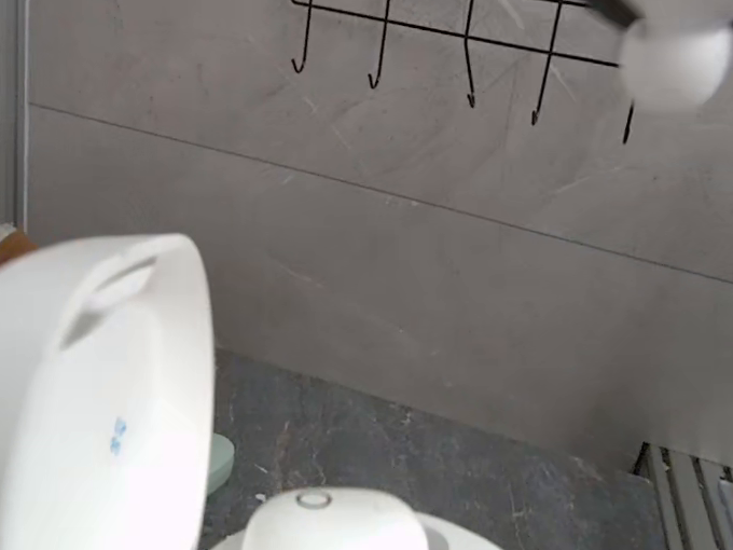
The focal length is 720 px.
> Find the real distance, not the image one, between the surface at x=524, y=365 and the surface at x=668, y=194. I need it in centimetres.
The distance is about 20.9 centimeters.
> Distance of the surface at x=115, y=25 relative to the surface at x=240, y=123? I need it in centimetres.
Somewhere around 15.8 centimeters.
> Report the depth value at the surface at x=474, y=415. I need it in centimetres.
Estimated at 77.2 centimeters.
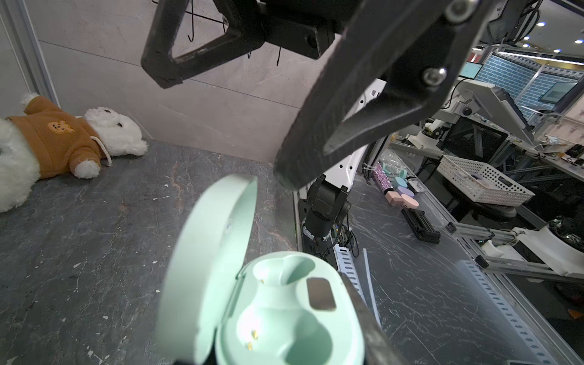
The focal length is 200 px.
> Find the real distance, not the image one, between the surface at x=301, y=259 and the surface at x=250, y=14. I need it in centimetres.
The distance is about 13.7 centimeters.
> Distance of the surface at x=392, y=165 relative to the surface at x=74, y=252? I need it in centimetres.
Somewhere around 99.3 centimeters.
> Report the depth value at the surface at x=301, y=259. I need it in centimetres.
Estimated at 7.6 centimeters.
